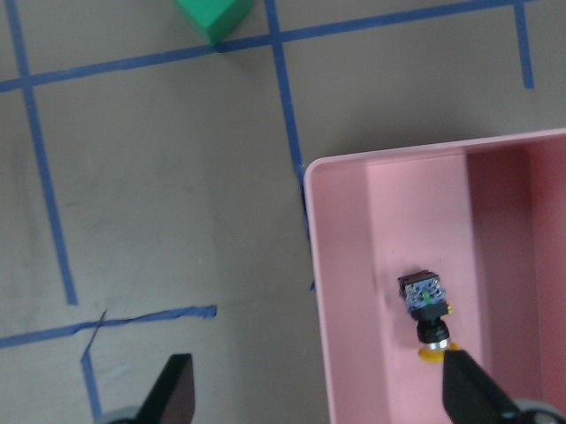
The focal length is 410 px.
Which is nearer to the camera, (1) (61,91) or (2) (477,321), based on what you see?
(1) (61,91)

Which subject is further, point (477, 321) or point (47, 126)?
point (477, 321)

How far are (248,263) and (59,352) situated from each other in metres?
0.20

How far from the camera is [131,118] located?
0.38 m

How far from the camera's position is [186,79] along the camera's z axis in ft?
1.25

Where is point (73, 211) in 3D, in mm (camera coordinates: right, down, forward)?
(-199, -2, 388)

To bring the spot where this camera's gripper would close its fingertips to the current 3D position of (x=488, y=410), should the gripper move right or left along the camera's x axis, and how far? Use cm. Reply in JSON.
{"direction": "right", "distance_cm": 4.4}

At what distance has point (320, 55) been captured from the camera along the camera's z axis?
383mm

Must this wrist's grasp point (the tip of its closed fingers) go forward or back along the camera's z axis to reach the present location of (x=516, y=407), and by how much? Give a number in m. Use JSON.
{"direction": "back", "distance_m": 0.049}

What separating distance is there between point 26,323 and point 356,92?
1.274 ft

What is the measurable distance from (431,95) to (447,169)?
0.07 meters

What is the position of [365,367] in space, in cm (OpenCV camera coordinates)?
(8.0, 15.3, 40.5)

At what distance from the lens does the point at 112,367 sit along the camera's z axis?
40.3cm

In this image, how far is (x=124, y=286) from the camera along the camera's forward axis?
1.300 ft

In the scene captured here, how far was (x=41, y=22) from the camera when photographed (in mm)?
372

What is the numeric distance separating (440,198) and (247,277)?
0.20m

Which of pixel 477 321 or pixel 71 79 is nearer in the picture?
pixel 71 79

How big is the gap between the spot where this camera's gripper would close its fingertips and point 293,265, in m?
0.24

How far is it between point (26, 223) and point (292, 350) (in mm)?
282

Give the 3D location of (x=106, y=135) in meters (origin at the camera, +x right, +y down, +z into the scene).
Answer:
(-0.166, -0.073, 0.383)

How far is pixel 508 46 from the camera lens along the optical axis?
38.8 cm

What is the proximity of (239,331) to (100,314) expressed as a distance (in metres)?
0.14

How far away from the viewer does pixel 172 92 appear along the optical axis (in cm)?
38.1

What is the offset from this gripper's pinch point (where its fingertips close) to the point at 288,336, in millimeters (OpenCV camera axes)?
(-8, 64, 244)

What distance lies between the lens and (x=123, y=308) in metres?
0.40
